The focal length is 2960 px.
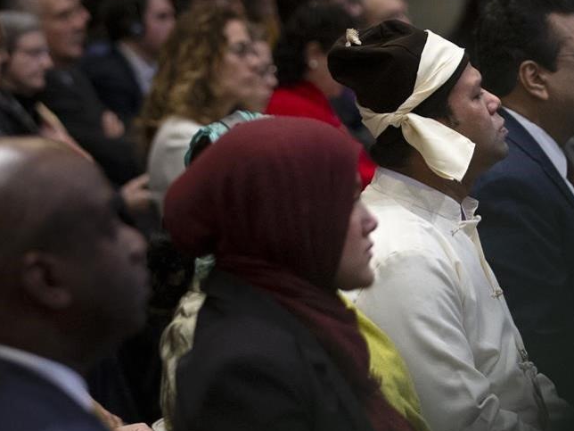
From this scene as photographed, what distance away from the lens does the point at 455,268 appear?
586 cm

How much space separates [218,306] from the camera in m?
4.46

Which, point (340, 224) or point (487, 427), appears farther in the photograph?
point (487, 427)

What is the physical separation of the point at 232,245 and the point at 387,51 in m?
1.54

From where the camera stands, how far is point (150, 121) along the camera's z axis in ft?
35.8

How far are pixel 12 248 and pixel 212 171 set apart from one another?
1.16 meters

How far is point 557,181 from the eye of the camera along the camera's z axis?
22.3 ft

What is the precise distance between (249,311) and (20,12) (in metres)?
8.84

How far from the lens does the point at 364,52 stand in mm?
5948

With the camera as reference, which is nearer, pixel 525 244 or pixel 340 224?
pixel 340 224

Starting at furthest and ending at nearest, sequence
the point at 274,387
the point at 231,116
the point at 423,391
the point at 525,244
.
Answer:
the point at 231,116 > the point at 525,244 > the point at 423,391 > the point at 274,387

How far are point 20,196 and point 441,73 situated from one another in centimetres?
282

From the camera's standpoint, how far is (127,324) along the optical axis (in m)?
3.45

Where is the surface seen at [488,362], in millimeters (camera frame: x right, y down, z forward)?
(402, 293, 5887)

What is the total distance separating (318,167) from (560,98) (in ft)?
8.34

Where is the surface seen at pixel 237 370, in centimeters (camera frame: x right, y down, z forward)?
(-7, 22, 429)

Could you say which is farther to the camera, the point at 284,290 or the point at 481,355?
the point at 481,355

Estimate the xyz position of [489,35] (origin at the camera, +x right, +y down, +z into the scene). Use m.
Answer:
(0.49, -0.43, 7.09)

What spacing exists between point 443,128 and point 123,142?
640 cm

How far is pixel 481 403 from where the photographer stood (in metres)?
5.64

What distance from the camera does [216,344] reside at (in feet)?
14.3

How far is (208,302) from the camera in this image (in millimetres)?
4537

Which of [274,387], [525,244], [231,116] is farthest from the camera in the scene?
[231,116]
